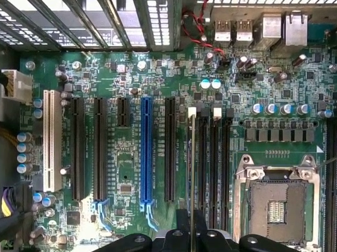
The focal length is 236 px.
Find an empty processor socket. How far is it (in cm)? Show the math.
Position in the image: (277, 205)
Endpoints: (249, 211), (304, 212)
Apparent size = sqrt((304 - 249)**2 + (212 - 211)**2) = 55 px
Physical size ~ 4.9 cm
Depth = focal length * physical size / apparent size = 236 * 4.9 / 55 = 21.0 cm
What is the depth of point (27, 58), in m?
0.21
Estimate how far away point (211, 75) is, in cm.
20.8
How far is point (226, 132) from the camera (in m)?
0.20
